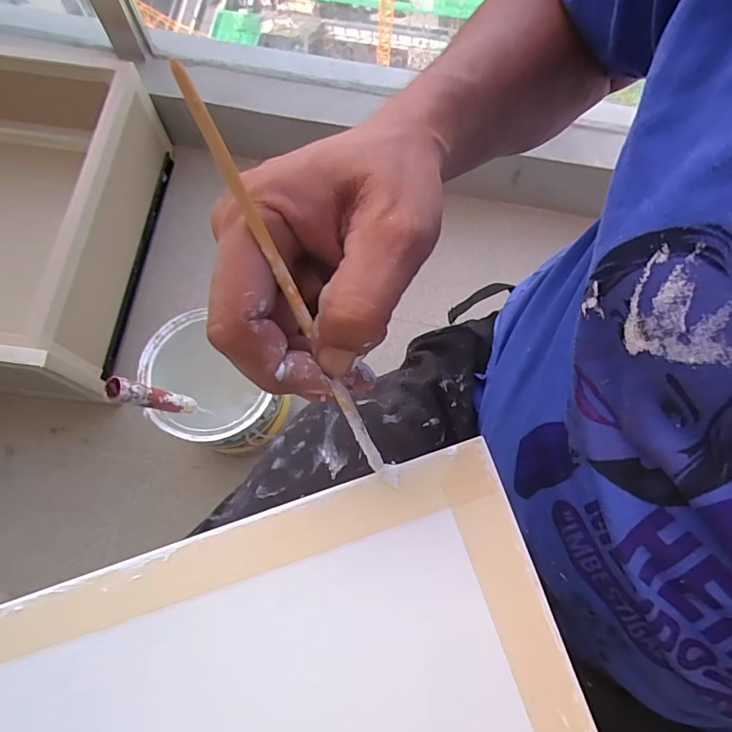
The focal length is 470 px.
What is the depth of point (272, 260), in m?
0.167
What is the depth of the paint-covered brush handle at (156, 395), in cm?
52.8
